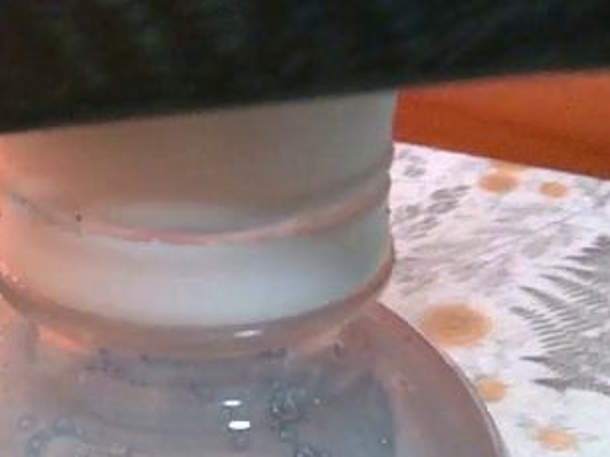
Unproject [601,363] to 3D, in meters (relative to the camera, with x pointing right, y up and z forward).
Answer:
(0.155, -0.072, 0.434)

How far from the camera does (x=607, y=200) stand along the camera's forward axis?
22.64 inches

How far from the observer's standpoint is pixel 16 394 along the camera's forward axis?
67 millimetres

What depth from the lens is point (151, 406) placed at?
0.064 m

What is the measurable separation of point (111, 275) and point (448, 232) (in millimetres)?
512

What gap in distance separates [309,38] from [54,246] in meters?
0.033

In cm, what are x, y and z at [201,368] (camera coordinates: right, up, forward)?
(-0.9, -1.2, 6.4)

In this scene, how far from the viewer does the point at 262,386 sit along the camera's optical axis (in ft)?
0.217

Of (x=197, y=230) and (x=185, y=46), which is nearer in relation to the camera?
(x=185, y=46)

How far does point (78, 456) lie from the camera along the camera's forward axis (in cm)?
6.3

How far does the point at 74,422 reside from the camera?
65mm

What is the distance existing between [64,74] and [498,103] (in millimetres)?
664

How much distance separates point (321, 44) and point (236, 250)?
2.5cm

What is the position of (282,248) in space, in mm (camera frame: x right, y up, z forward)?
(-2, -2, 61)

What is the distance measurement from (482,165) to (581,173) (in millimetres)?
85

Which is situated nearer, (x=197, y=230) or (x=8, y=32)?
(x=8, y=32)

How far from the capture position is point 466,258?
1.741ft

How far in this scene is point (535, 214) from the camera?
0.568 metres

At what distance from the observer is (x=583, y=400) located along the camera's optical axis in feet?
1.353

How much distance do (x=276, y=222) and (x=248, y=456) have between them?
0.066ft
